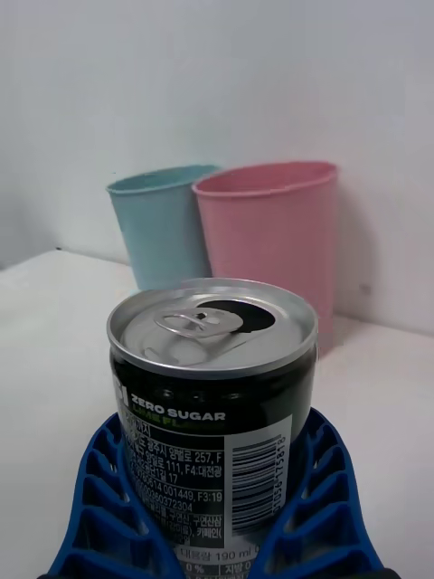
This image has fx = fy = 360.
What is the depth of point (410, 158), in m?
0.38
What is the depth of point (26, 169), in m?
0.95
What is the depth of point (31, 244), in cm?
116.3
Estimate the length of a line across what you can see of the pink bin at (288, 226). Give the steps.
Real span ≈ 14.3 cm
Edge pixels: (209, 254), (334, 257)
Span in pixels = √((334 − 209)² + (257 − 254)²) = 125 px
